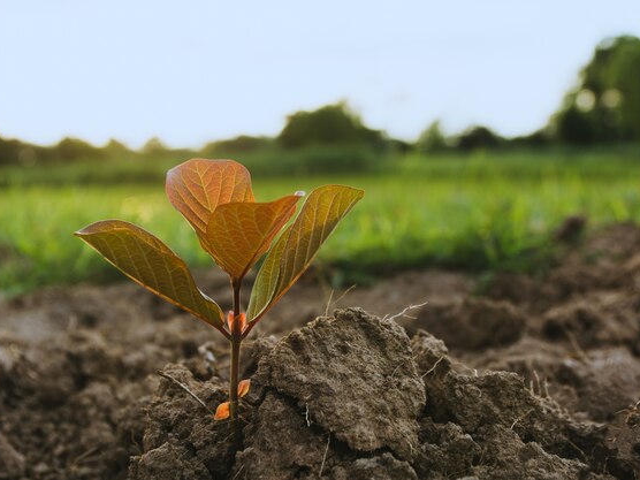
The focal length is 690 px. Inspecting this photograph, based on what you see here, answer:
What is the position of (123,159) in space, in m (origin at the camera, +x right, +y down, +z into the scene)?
(-4.82, -1.98, 16.89)

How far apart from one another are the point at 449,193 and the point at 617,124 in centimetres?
2088

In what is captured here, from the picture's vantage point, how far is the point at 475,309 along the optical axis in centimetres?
265

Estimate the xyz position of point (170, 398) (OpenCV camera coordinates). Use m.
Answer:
(-0.32, 0.34, 1.48)

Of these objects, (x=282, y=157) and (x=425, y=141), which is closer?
(x=425, y=141)

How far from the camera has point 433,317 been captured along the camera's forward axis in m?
2.72

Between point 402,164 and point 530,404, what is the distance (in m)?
8.61

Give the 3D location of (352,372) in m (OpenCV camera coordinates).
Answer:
(0.06, 0.26, 1.33)

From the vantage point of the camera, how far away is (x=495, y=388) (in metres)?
1.45

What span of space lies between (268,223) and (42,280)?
11.4 feet

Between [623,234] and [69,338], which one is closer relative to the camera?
[69,338]

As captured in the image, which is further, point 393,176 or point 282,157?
point 282,157

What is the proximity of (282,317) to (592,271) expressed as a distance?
167 centimetres

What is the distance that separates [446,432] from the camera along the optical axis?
1344mm

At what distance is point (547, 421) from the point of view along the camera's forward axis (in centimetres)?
148

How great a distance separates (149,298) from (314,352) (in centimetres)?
258

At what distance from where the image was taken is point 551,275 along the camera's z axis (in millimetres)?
3543

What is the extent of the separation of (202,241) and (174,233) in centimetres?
379

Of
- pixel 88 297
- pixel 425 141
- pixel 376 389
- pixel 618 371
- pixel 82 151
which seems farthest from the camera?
pixel 82 151

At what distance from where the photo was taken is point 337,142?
21150mm

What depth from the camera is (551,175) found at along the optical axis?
8782mm

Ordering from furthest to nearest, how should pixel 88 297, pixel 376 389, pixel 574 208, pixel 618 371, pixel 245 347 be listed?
pixel 574 208
pixel 88 297
pixel 618 371
pixel 245 347
pixel 376 389

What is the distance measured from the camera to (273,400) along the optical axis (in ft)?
4.29
